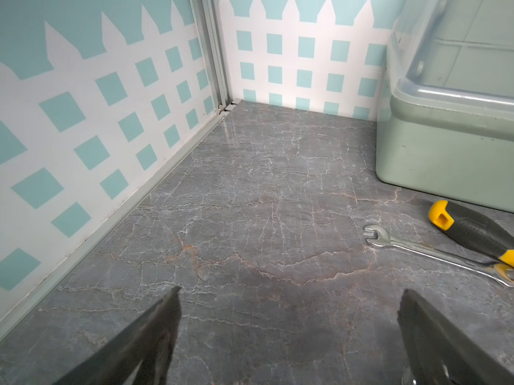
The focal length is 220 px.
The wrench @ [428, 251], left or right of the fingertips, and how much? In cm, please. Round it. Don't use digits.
Right thirteen centimetres.
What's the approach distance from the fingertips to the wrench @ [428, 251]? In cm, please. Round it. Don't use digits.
Ten centimetres.
